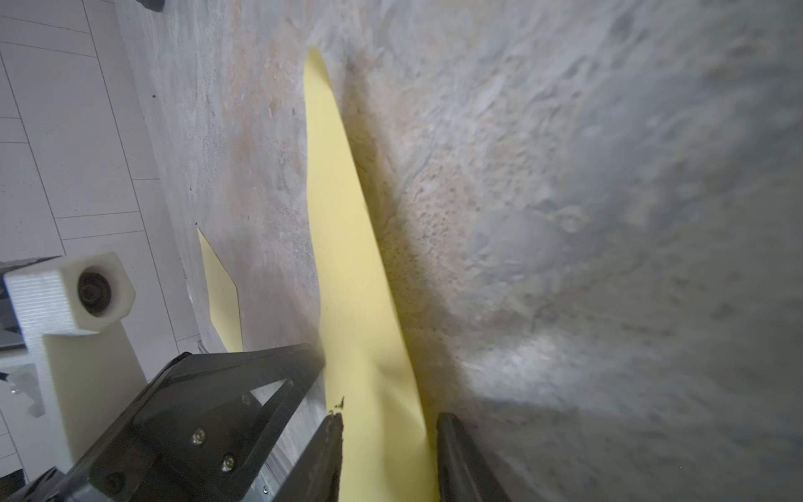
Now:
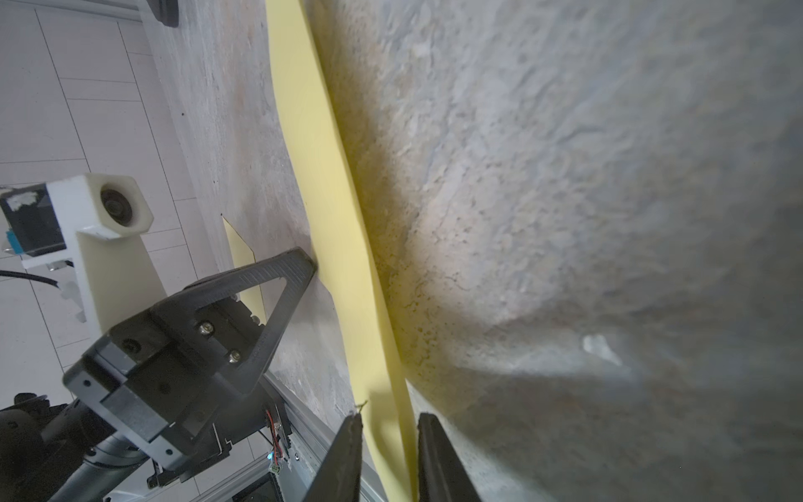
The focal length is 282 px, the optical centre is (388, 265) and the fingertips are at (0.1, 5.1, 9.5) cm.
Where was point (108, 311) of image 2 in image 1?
[78, 420]
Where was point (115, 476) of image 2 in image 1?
out of view
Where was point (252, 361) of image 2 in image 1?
[248, 464]
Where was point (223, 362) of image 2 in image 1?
[216, 471]
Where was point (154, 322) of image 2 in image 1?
[139, 437]
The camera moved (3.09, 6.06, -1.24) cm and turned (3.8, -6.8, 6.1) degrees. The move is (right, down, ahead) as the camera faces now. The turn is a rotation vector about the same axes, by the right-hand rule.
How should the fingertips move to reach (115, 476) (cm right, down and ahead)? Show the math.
Same point in image 1: out of view, so can't triangulate
Depth ≈ 17.1 cm
Right of the camera ≈ -16.7 cm
Down from the camera ≈ 11.9 cm
From the fingertips = (right, down, depth) − fingertips = (-16.7, 11.9, 17.1) − (0.1, 5.1, 9.5) = (-16.8, 6.8, 7.6) cm
Between the fingers? no
